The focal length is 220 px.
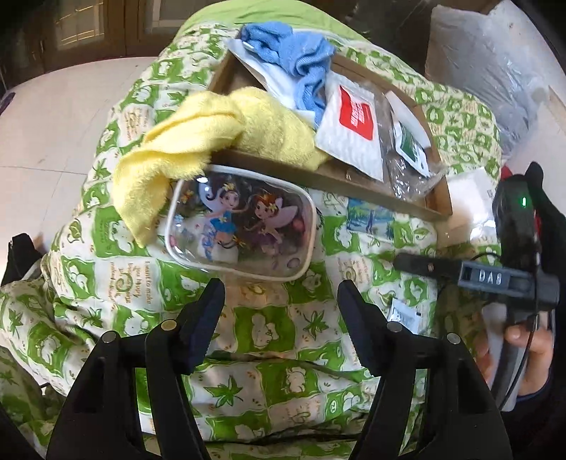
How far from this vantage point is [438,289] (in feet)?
0.763

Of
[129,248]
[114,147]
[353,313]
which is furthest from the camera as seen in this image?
[114,147]

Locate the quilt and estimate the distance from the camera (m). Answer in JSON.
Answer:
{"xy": [269, 329], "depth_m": 0.143}

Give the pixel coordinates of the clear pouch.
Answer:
(241, 226)

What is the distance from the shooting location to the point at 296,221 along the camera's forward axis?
0.481 feet

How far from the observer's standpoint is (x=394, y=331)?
0.228 ft

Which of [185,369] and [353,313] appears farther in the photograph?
[353,313]

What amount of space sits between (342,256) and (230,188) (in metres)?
0.116

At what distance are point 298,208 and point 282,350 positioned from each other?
0.103 metres

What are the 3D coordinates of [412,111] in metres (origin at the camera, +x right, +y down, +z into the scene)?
(0.222, -0.202, 0.275)

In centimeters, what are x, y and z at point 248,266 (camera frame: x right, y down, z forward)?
(-1.9, 2.1, 13.0)

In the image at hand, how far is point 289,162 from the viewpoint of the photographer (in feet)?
0.511

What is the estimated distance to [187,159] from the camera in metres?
0.106

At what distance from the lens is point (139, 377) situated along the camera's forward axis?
0.298 feet

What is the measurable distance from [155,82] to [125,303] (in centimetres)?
20.7

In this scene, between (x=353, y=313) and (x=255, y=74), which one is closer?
(x=353, y=313)

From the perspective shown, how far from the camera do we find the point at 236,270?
0.414 ft

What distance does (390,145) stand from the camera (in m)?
0.218

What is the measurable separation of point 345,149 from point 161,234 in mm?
153
